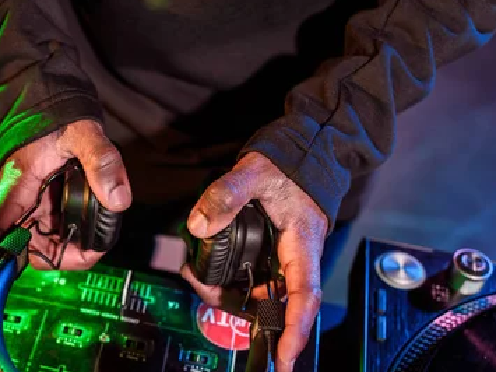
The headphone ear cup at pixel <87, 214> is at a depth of 739 mm.
